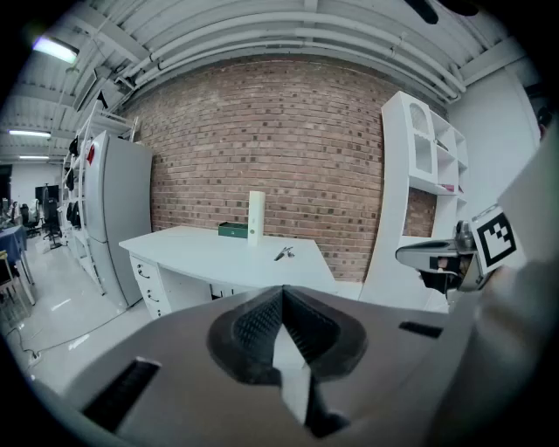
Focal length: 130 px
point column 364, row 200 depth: 97 cm
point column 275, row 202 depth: 100 cm
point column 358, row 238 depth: 102 cm
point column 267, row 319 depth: 8 cm
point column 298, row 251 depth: 75 cm
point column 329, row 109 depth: 85 cm
